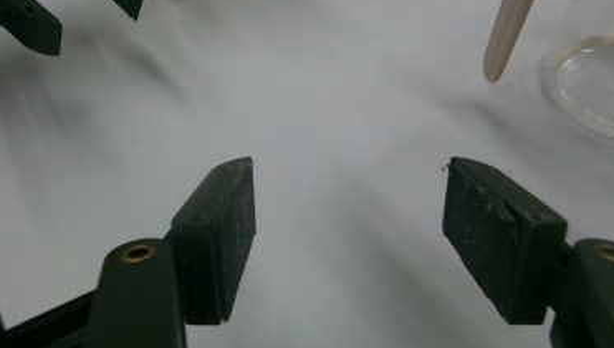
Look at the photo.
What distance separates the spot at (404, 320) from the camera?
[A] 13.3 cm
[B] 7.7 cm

[A]

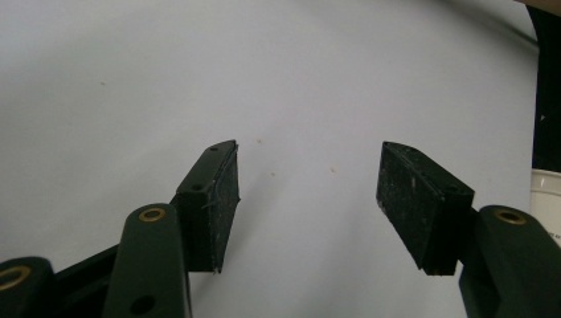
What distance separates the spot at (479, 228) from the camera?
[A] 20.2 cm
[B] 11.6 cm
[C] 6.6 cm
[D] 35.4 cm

[C]

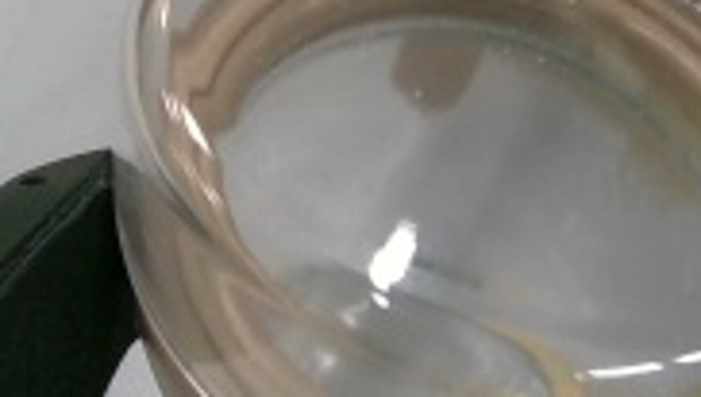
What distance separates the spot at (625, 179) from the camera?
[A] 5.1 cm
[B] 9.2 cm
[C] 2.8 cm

[B]

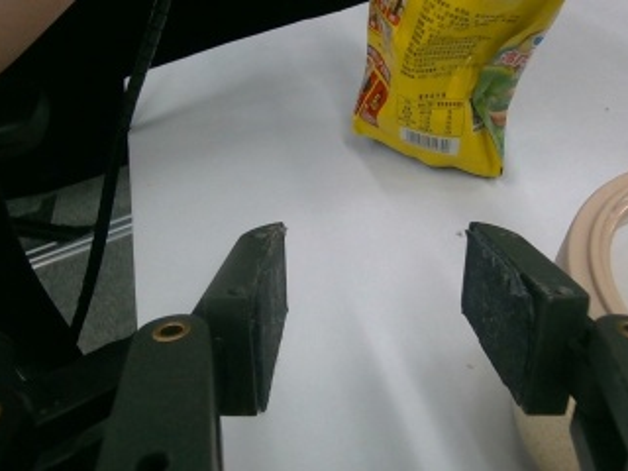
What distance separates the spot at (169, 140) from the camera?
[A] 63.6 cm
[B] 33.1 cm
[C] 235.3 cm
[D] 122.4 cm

[B]

